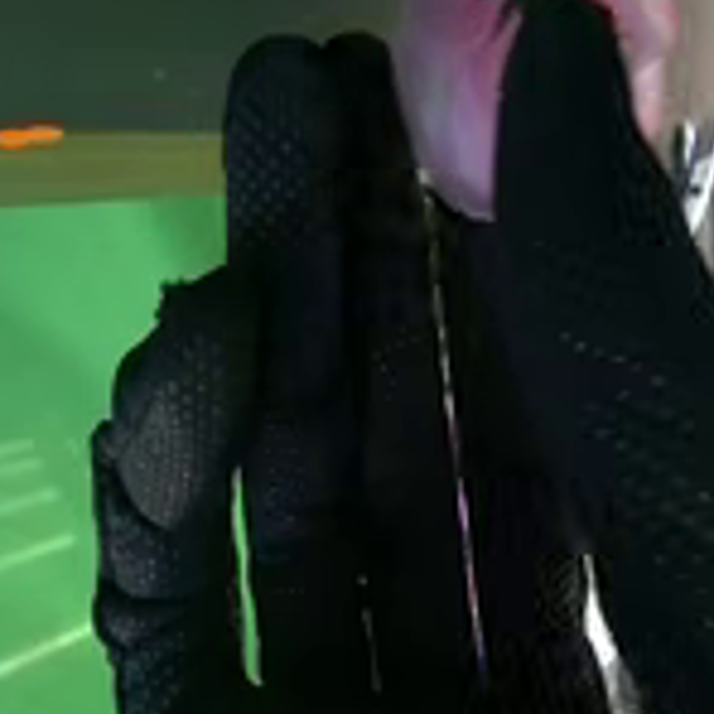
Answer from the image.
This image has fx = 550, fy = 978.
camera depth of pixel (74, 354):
104.6 centimeters.
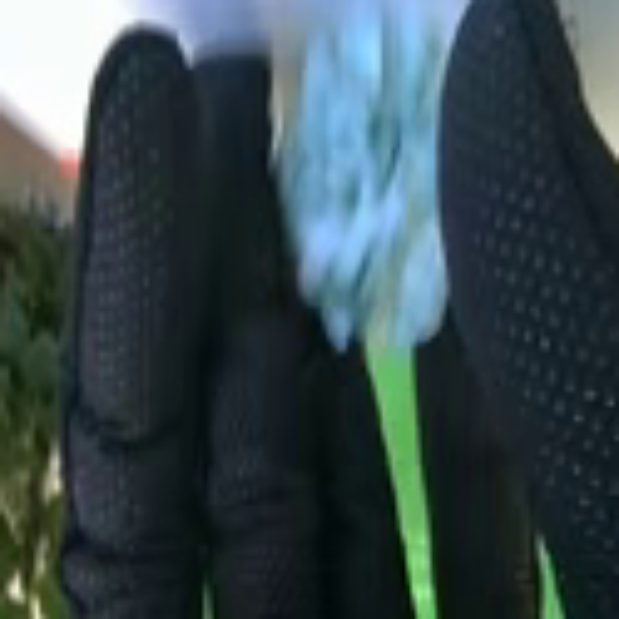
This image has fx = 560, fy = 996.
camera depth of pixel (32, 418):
251.8 centimeters.
